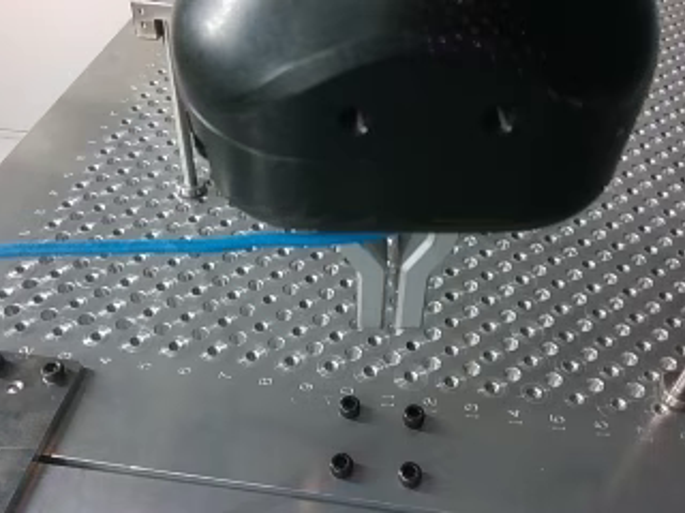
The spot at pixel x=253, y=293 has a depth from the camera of 35.9 cm.
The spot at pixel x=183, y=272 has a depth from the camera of 37.0 cm.
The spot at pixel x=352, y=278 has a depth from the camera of 37.2 cm.
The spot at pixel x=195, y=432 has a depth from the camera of 29.3 cm.
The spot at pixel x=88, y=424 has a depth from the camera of 29.4 cm.
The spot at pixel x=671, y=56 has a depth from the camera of 60.7 cm.
